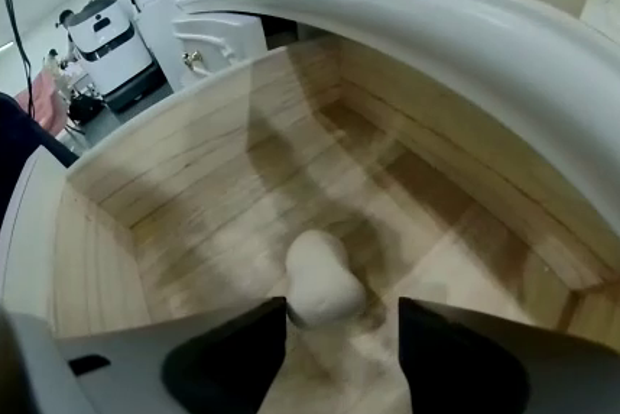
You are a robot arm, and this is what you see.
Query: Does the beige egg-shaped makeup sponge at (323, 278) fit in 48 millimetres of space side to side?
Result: Yes.
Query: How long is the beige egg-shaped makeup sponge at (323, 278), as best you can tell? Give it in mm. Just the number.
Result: 48
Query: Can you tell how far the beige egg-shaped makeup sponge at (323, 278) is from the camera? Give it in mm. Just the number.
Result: 103
